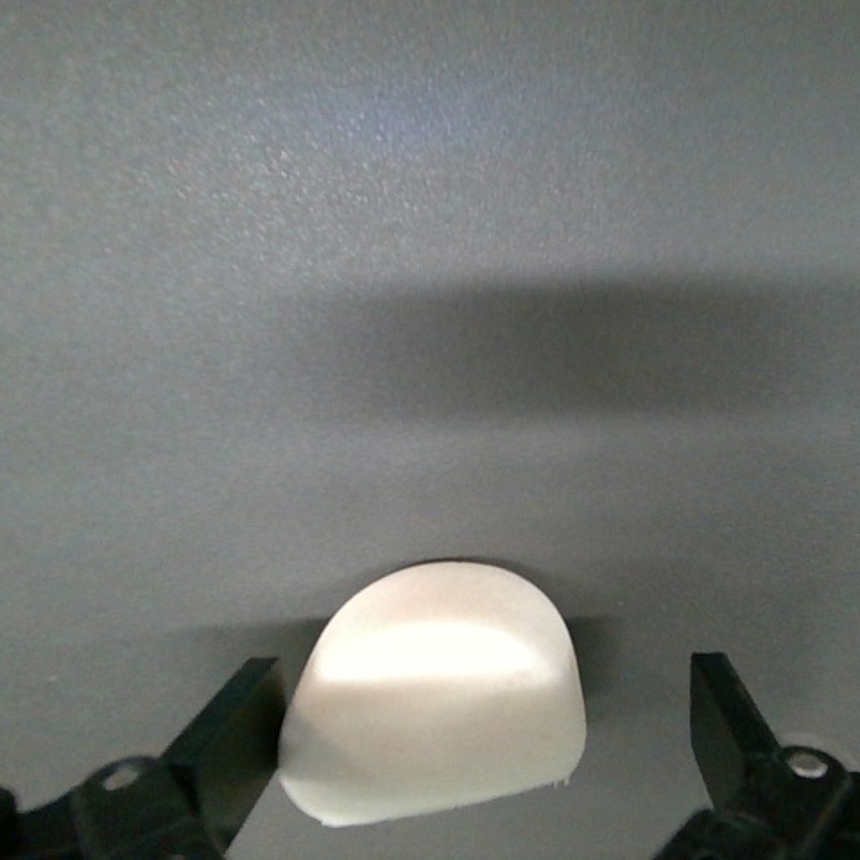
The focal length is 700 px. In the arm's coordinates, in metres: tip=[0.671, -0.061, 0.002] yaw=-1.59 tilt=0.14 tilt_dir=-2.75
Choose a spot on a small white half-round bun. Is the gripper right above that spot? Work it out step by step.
Small white half-round bun: at (434, 696)
Spot straight below the gripper: (490, 700)
Offset right in the picture ~ -0.010 m
Offset up in the picture ~ 0.018 m
Picture right, in the arm's axes = (cos(yaw), sin(yaw)) = (cos(-1.59), sin(-1.59)) = (-0.019, -1.000)
Picture up, in the arm's axes = (-sin(yaw), cos(yaw)) = (1.000, -0.019)
Move = offset right * picture right + offset up * picture up = -0.010 * (-0.019, -1.000) + 0.018 * (1.000, -0.019) = (0.018, 0.010) m
Goal = tip + move = (0.671, -0.061) + (0.018, 0.010) = (0.689, -0.051) m
Length of the move = sqrt(0.018**2 + 0.010**2) = 0.021 m
Lined up (within 0.02 m)? 0.021 >= 0.02, so no
